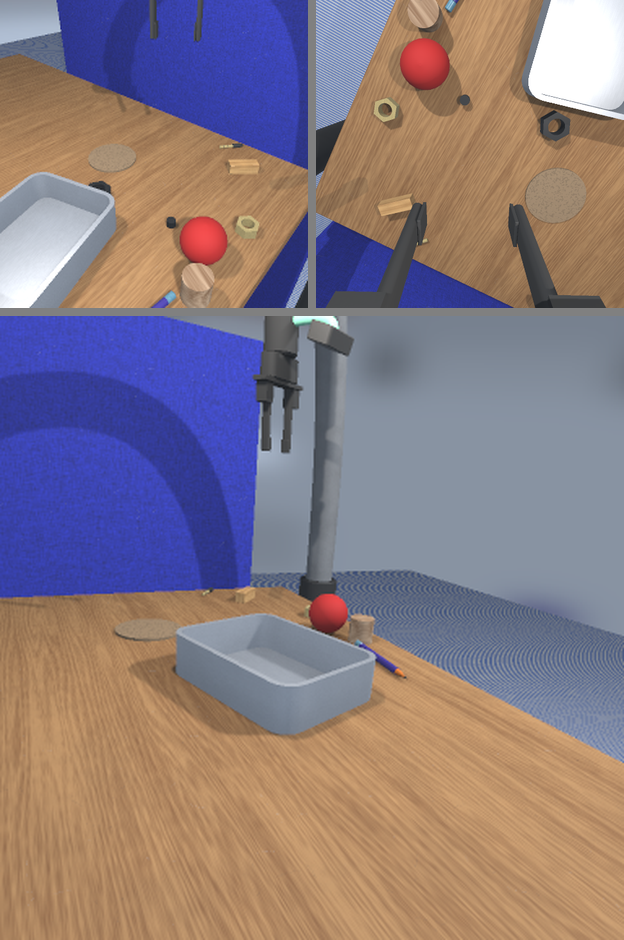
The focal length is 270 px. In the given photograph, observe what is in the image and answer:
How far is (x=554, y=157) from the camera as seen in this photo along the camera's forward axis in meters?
0.433

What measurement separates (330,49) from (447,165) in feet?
3.786

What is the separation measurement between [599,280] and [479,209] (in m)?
0.266

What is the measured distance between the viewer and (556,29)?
0.376m

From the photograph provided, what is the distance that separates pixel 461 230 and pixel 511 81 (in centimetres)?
26.5

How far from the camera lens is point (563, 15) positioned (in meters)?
0.370

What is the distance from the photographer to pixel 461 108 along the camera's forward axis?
414 mm

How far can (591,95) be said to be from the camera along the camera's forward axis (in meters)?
0.401

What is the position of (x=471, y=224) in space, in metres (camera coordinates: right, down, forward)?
(0.003, 0.124, 0.473)

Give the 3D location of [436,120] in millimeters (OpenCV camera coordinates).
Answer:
(-52, -52, 420)

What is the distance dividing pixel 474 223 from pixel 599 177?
22.3 cm

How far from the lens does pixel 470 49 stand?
15.31 inches

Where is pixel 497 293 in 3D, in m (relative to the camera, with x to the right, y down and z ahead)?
(0.053, 0.267, 0.516)

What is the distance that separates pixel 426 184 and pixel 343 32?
1.126 meters

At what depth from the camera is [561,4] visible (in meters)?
0.367

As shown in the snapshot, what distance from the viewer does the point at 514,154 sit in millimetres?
433

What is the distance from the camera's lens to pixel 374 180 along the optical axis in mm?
453

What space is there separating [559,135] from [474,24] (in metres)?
0.202

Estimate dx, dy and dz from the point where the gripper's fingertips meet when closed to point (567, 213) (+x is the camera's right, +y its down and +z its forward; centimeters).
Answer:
(16.6, 6.8, 30.9)
